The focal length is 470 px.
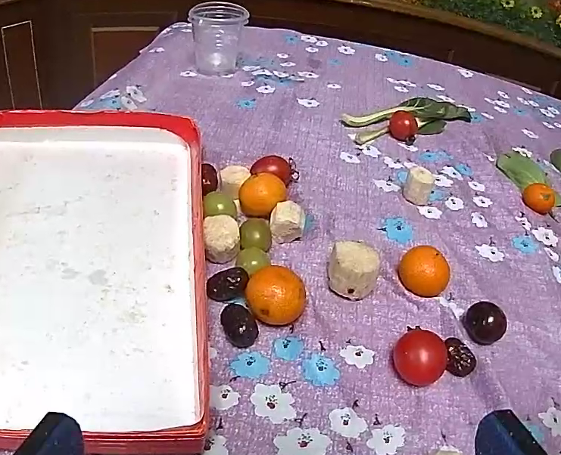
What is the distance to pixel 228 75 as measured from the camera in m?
0.590

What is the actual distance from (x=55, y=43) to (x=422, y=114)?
1.284m

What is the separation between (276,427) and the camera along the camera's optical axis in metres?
0.226

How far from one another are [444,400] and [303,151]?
27.4 centimetres

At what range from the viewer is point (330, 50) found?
28.37 inches

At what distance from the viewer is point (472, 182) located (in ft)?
1.483

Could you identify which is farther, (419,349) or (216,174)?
(216,174)

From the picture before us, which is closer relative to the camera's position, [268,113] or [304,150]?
[304,150]

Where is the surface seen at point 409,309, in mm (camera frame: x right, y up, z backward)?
(87, -54, -305)

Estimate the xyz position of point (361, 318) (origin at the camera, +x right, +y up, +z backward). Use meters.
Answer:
(0.052, -0.058, -0.291)

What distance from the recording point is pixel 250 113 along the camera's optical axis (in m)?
0.500

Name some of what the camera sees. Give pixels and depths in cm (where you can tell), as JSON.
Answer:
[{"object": "dark plum", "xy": [485, 321], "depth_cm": 27.9}, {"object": "red-rimmed white tray", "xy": [192, 208], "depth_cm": 32.7}, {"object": "red tomato", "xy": [419, 357], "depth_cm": 24.6}, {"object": "clear plastic cup", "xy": [216, 38]}]

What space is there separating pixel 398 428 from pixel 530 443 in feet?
0.528

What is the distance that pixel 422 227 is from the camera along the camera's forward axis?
1.223 feet

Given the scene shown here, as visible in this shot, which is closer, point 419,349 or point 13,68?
point 419,349

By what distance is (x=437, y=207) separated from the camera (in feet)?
1.326

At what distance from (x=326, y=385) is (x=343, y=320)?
0.053 m

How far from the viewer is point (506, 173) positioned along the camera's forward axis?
1.558 feet
